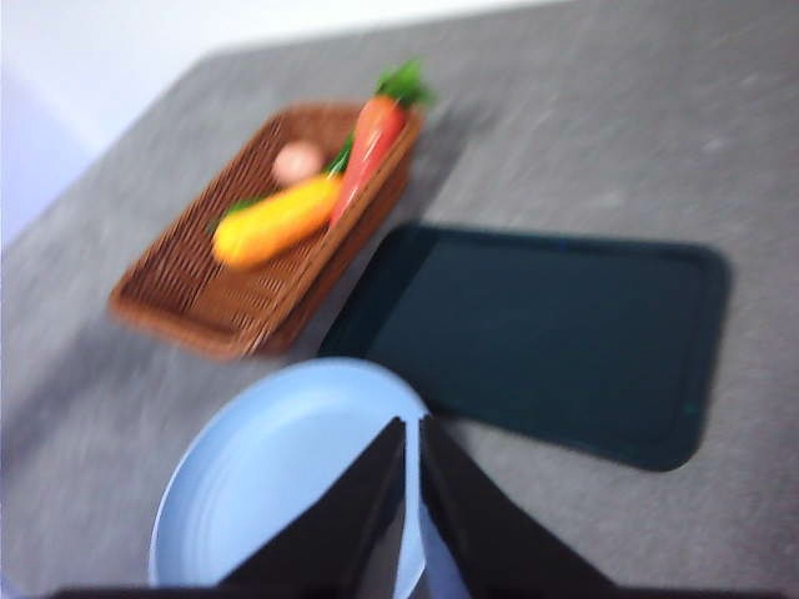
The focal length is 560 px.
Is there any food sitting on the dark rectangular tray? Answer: No, it's empty.
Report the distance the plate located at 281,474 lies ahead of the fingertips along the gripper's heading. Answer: 0.213 m
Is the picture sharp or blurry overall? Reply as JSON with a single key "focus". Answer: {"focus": "blurry"}
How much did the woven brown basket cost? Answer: I can't tell the basket's price from a photo.
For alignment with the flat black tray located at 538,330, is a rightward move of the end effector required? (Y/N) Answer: Y
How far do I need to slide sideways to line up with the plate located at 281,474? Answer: Left by 0.088 m
